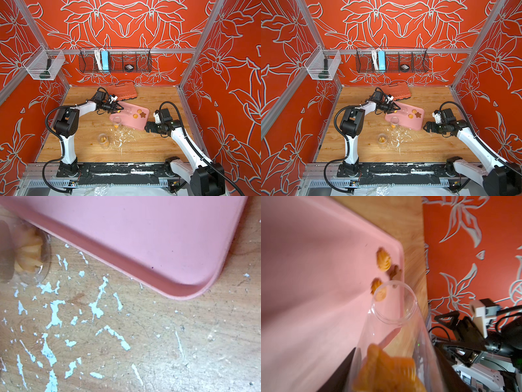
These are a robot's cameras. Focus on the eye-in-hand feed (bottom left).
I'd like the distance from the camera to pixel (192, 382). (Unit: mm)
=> Approximately 209 mm
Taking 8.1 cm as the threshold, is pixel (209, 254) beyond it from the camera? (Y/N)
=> Y
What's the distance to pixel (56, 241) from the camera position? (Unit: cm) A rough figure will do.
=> Approximately 29 cm
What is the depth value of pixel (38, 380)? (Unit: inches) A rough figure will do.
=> Approximately 13 in
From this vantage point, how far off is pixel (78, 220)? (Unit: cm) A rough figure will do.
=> Approximately 27 cm
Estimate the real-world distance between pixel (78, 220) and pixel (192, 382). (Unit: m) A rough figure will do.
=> Approximately 0.17 m
